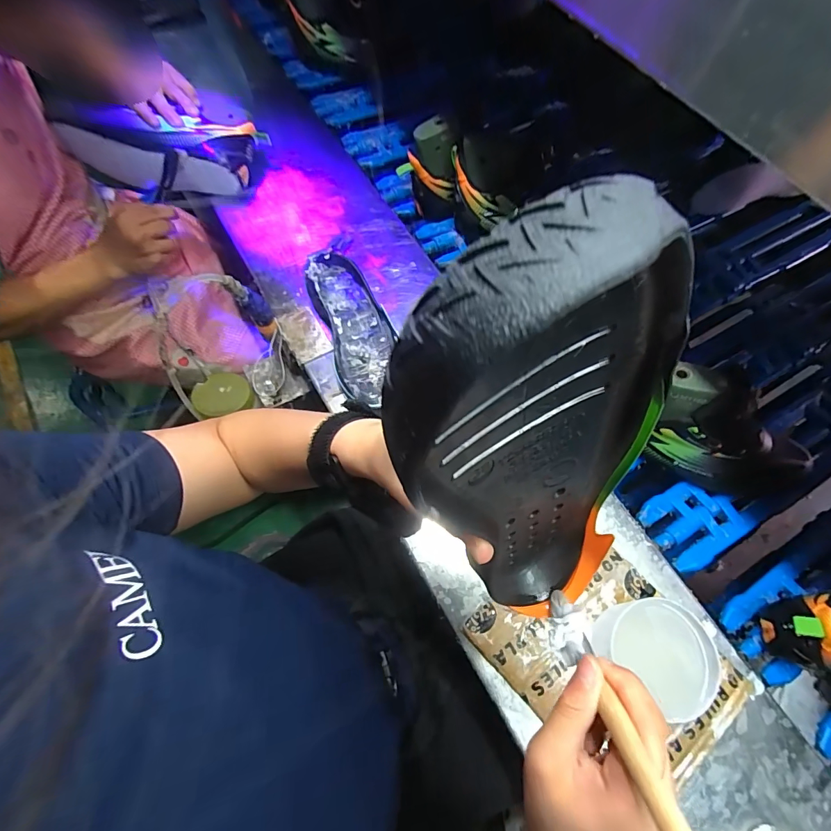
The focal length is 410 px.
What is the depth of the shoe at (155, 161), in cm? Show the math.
Edges: (45, 114), (267, 136)
Actual size parallel to the image plane ≈ 32.2 cm
Size in the image = √((267 − 45)² + (136 − 114)²) = 223 px
Depth = focal length × actual size / size in the image = 410 × 32.2 / 223 = 59.2 cm
